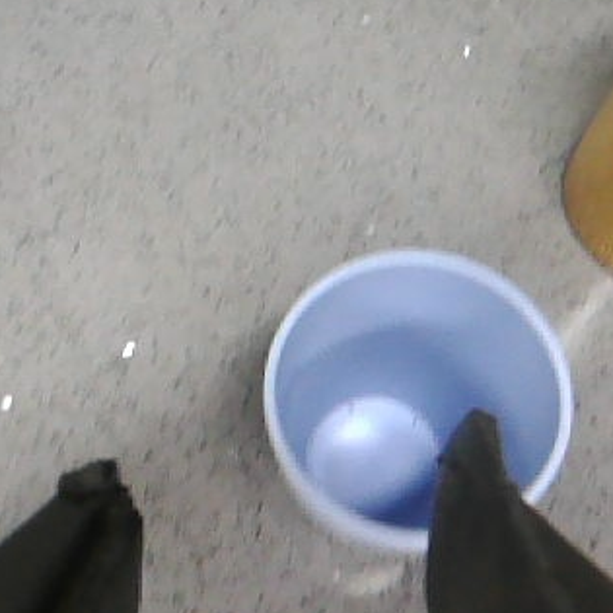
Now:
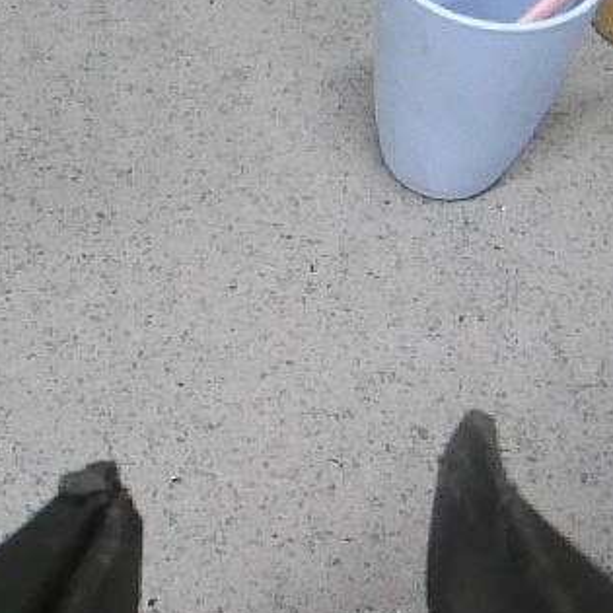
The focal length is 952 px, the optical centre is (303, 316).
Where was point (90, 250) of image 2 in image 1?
out of view
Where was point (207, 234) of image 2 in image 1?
out of view
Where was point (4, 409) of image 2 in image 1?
out of view
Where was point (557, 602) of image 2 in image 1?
on the gripper
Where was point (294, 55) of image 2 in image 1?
[185, 323]
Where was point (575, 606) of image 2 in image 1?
on the gripper
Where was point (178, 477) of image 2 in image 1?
out of view
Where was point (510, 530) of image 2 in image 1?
on the gripper
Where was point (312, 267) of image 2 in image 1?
out of view
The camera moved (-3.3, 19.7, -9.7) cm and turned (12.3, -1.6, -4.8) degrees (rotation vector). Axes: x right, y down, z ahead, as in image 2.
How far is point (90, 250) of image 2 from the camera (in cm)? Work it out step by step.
In image 1: out of view, so can't triangulate
Depth by eye ≈ 38.2 cm
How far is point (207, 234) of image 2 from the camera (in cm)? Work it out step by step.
In image 1: out of view, so can't triangulate
Depth by eye ≈ 38.9 cm
